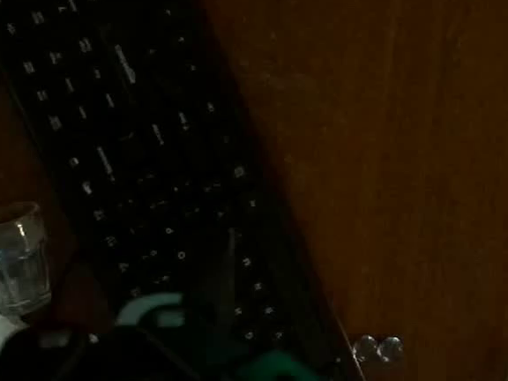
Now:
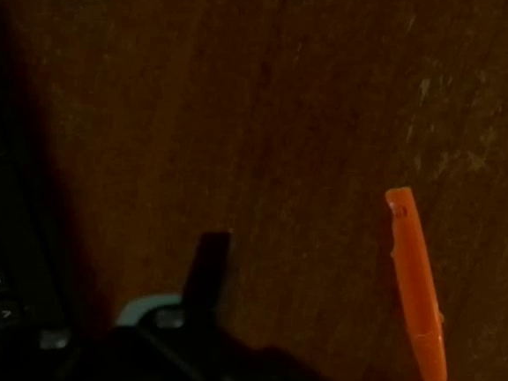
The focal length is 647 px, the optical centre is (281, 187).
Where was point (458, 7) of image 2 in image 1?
out of view
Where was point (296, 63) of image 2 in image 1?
[457, 113]
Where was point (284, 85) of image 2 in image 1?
[450, 130]
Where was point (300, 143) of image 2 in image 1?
[466, 169]
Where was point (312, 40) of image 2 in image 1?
[466, 95]
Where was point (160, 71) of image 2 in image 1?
[363, 134]
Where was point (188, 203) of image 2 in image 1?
[393, 227]
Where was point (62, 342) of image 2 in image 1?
on the gripper
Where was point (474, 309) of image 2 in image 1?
out of view
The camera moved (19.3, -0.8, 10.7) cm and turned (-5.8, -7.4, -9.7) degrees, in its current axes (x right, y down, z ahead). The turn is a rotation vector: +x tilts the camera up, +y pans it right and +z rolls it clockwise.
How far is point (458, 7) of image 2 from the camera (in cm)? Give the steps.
Match in image 1: out of view, so can't triangulate
Depth by eye ≈ 33.7 cm
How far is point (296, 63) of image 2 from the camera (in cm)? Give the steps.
Match in image 1: (457, 113)
Lens distortion: small
With the camera's turn undone = (457, 113) rotated by (5.8, 7.4, 9.7) degrees = (570, 81)
Disparity in x = 570 − 296 = 274 px
Pixels from centre = 570 − 281 = 289 px
Depth = (focal length × move right − pixels from centre × move ahead) / disparity = (647 × 19.3 − 289 × 10.7) / 274 = (12487.1 − 3092.3) / 274 = 9394.8 / 274 = 34.3 cm
